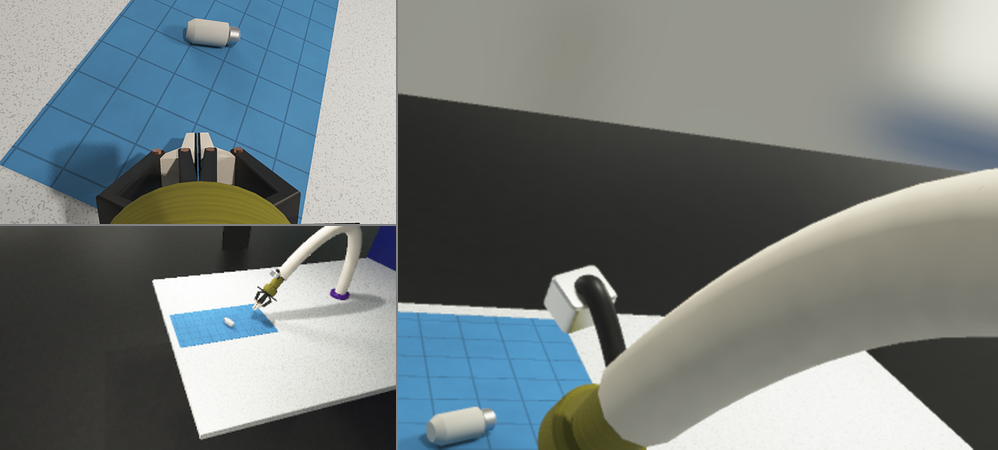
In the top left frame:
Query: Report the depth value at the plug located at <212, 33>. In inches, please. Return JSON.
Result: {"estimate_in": 8.9}
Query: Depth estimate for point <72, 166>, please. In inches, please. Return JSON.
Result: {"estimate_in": 7.0}
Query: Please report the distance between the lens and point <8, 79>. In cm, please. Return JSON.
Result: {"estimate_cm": 19.6}
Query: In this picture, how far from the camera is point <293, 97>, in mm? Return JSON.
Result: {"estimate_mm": 240}
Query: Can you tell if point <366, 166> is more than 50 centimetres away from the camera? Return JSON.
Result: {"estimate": false}
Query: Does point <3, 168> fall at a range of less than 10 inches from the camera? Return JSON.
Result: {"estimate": true}
